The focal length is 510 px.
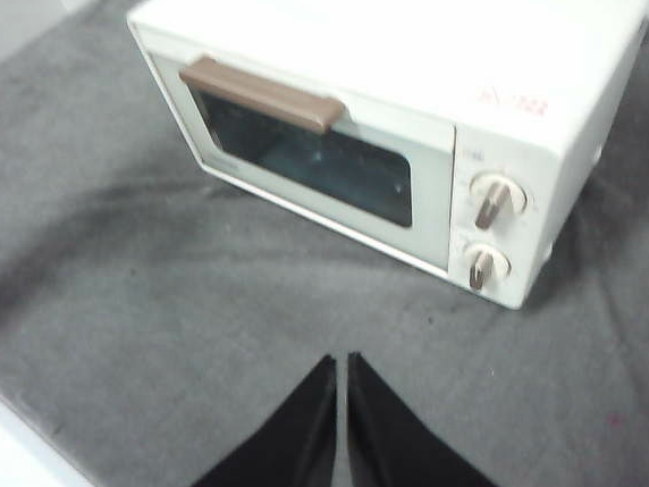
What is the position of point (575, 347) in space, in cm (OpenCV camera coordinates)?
(20.7, 8.6, 41.6)

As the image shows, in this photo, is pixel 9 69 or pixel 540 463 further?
pixel 9 69

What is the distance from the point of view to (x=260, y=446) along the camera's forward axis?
8.1cm

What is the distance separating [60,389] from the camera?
46.7 centimetres

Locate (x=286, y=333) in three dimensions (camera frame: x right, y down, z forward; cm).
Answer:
(-3.5, 8.2, 46.6)

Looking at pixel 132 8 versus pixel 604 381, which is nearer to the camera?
pixel 604 381

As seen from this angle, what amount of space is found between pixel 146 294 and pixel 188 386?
11.6 cm

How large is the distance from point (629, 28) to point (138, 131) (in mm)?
559

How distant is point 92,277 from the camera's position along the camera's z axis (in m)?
0.539

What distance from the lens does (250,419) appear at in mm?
423

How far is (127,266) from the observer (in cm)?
54.2

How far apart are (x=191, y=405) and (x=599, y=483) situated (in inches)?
12.60

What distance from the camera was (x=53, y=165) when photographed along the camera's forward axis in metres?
0.658

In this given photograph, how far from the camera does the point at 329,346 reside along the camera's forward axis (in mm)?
451

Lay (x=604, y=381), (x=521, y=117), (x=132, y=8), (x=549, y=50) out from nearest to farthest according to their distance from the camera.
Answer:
(x=521, y=117), (x=549, y=50), (x=604, y=381), (x=132, y=8)

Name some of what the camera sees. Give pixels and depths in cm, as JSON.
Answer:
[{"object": "oven", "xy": [421, 58], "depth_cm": 34.3}]

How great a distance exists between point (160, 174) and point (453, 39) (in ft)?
1.296

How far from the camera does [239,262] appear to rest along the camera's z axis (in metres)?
0.522
